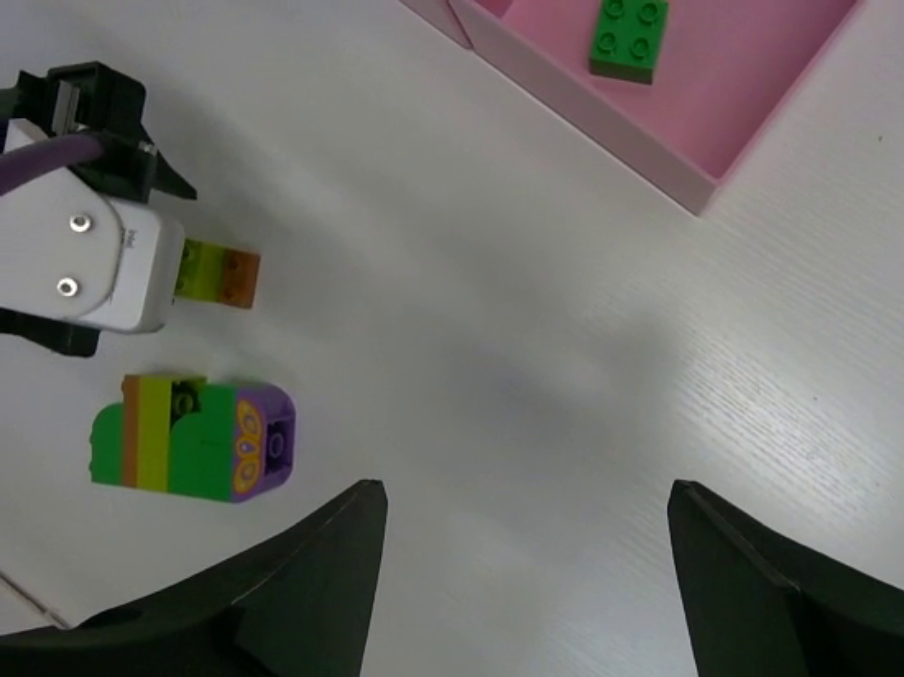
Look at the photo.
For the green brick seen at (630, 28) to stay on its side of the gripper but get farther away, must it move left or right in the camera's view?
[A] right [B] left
A
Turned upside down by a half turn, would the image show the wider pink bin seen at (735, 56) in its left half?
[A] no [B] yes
B
